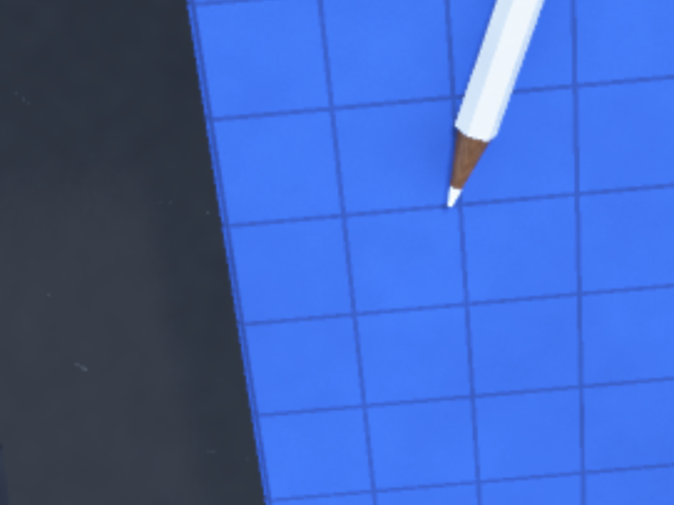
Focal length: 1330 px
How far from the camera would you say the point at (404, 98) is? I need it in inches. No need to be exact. 13 inches
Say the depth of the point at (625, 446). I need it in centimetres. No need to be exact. 39 centimetres
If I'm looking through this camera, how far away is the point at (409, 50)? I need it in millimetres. 326 millimetres
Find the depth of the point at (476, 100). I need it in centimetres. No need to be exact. 32 centimetres
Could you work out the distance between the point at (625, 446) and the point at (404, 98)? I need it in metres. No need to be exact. 0.13 metres
